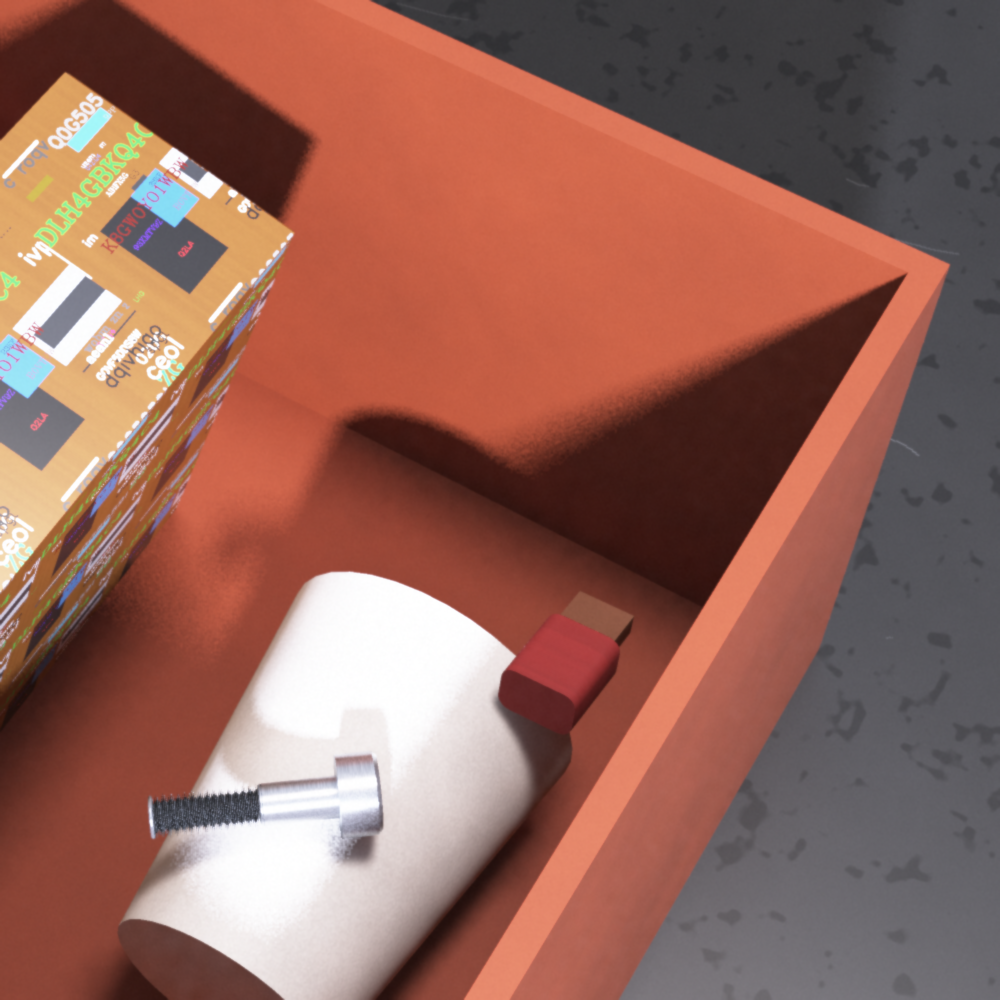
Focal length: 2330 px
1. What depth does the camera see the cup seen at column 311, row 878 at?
52.8 cm
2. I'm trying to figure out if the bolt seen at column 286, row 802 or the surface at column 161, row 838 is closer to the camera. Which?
the bolt seen at column 286, row 802
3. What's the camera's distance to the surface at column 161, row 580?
65.0 cm
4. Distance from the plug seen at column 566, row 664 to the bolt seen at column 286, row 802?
7.4 cm
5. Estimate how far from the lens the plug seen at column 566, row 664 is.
54.6 cm
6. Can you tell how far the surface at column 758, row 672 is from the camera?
53.9 cm
